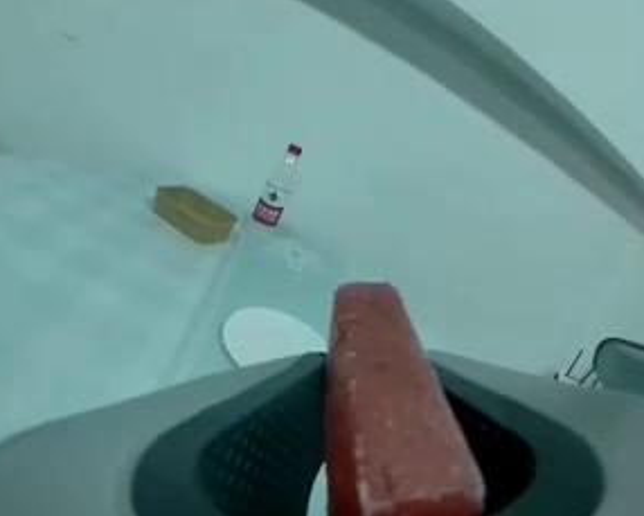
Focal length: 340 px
In this image, the depth of point (480,212) is roughly 114 centimetres.
In this image, the depth of the plate at (264,339) is roughly 47 centimetres.
In this image, the depth of point (176,140) is roughly 84 centimetres.
In this image, the depth of point (163,131) is roughly 82 centimetres.
In this image, the depth of point (615,197) is roughly 130 centimetres.
In this image, the depth of point (428,327) is roughly 132 centimetres.
As the crow flies, point (615,197) to the plate at (264,339) is 175 centimetres.
The range from the camera to point (530,199) is 117 centimetres.
